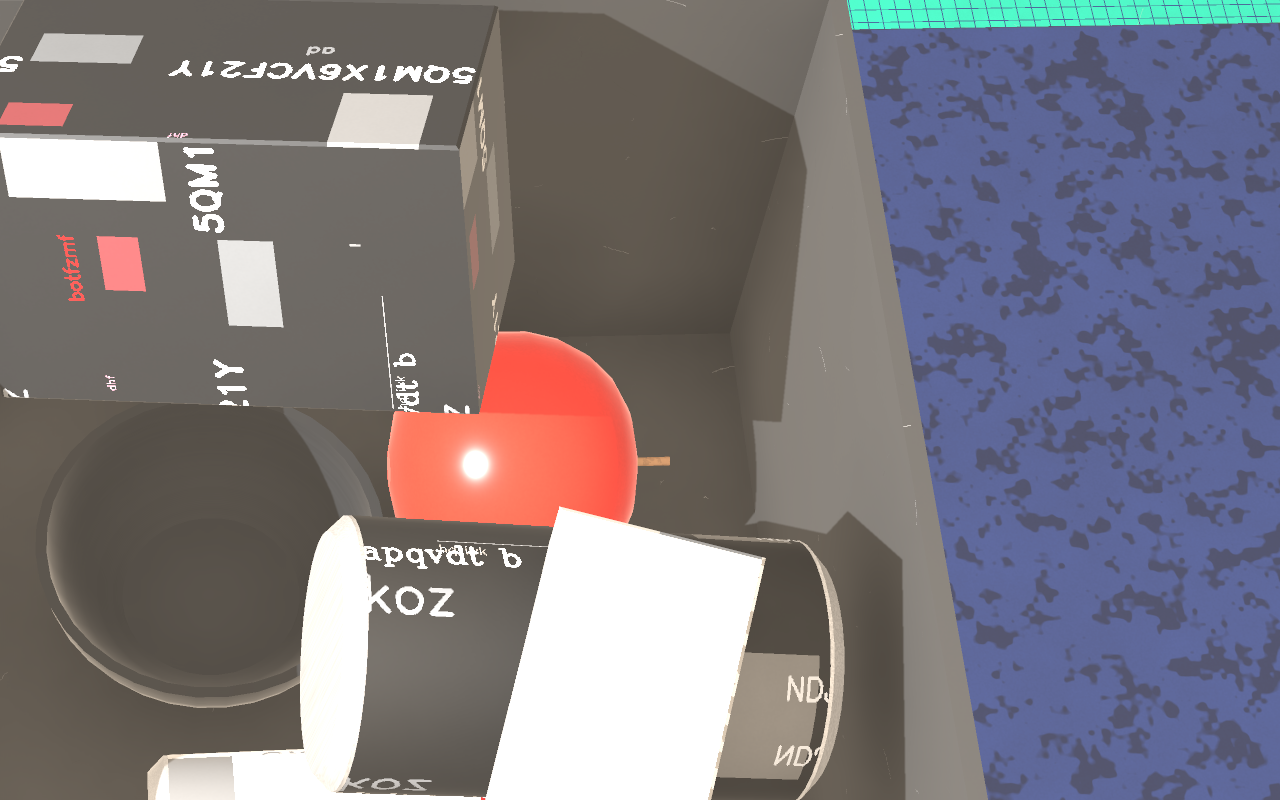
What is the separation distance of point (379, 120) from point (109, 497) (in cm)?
20.0

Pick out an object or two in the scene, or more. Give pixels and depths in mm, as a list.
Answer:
- box (253,203): 685 mm

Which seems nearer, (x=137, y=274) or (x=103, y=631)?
(x=137, y=274)

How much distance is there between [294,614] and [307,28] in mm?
196

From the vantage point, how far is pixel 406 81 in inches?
27.36

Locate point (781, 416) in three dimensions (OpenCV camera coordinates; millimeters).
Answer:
(41, 5, 840)

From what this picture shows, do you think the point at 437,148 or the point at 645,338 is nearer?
the point at 437,148

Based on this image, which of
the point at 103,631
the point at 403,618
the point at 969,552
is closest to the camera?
the point at 403,618

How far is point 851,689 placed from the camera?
2.505 ft

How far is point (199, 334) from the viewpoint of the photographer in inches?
27.96

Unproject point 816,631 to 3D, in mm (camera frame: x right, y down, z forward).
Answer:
(42, 55, 699)

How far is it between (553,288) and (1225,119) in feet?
0.83

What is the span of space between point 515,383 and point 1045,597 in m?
0.19

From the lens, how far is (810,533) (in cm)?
80.6

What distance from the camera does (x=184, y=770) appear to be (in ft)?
2.38

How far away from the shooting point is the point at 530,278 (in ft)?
2.86

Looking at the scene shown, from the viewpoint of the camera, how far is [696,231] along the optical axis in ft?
2.82

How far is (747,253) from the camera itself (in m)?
0.87
